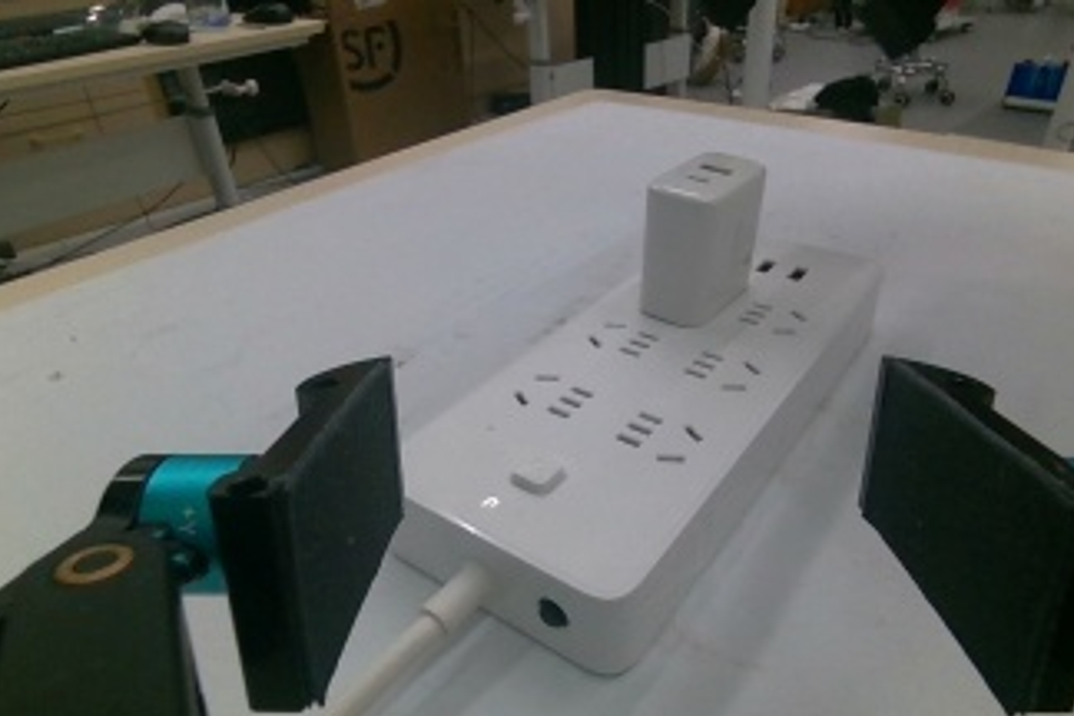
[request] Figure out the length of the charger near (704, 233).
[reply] 62 millimeters
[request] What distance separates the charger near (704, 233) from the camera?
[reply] 241 millimeters
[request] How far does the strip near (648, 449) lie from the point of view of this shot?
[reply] 208 millimeters
